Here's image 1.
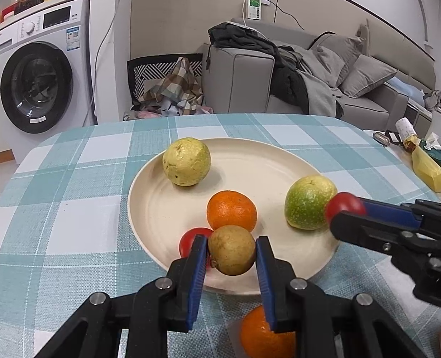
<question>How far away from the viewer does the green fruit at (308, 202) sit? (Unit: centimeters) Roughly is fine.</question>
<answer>About 17 cm.</answer>
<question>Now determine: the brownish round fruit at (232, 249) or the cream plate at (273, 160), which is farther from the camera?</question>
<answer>The cream plate.</answer>
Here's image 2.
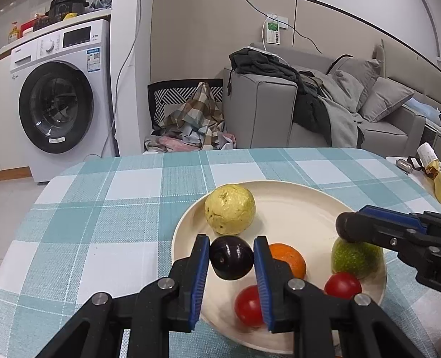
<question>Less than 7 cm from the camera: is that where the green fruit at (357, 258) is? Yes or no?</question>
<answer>No.</answer>
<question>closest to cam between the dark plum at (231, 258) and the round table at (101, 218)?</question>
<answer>The dark plum.</answer>
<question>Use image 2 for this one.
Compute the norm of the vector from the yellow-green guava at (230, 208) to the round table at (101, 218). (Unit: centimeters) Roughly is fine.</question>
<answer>About 16 cm.</answer>
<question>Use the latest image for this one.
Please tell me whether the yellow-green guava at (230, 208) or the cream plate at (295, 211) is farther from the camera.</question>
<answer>The cream plate.</answer>
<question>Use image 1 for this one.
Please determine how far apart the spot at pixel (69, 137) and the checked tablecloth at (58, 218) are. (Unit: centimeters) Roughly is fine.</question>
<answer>About 20 cm.</answer>
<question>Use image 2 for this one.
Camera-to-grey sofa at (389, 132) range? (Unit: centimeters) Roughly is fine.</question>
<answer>About 104 cm.</answer>
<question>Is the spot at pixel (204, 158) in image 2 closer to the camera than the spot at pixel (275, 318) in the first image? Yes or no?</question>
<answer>No.</answer>
